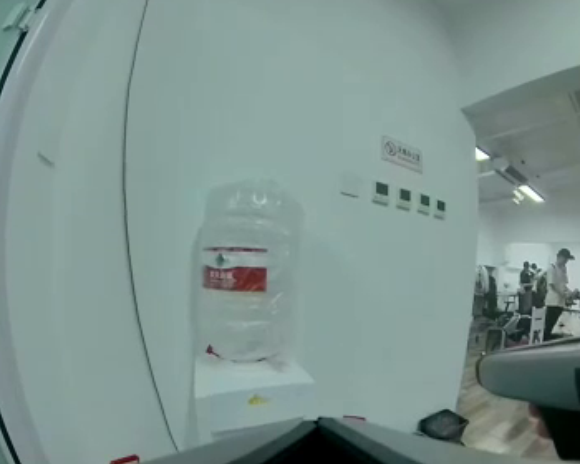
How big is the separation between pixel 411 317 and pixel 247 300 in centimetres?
89.1

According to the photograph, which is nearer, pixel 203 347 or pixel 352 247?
pixel 203 347

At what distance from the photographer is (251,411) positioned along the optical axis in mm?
484

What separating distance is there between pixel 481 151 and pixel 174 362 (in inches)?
188.08

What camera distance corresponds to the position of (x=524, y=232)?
13.614ft

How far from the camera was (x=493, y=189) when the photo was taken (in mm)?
4205

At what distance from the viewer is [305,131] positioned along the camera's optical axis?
3.068ft

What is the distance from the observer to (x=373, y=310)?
980mm

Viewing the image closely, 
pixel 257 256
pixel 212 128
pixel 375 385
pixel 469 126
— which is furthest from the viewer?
pixel 469 126

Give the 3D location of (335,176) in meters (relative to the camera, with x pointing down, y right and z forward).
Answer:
(-0.217, 0.171, 0.968)

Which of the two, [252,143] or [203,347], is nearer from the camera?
[203,347]

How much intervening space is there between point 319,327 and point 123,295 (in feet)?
2.168

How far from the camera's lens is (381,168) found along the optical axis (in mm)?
1067

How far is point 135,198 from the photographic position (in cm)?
68.7

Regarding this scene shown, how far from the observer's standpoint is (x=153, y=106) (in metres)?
0.732

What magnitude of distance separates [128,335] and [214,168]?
0.562 meters

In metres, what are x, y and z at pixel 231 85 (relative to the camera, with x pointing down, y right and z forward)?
(-0.508, -0.204, 0.839)

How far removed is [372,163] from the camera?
3.438ft

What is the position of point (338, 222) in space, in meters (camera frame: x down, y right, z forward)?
(-0.038, 0.185, 0.954)

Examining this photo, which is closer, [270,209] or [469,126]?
[270,209]

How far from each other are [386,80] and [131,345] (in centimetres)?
151.0

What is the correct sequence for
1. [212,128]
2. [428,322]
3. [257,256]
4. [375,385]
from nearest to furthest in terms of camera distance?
[257,256] < [212,128] < [375,385] < [428,322]

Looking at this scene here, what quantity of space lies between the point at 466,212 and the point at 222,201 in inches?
54.65
